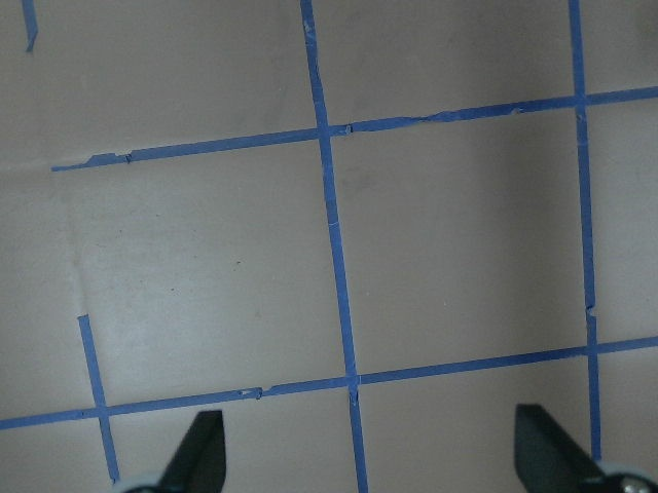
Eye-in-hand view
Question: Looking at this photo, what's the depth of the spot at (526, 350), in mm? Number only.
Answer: 468

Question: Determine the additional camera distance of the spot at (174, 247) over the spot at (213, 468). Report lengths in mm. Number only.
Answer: 314

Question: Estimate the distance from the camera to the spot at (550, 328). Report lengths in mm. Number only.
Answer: 465

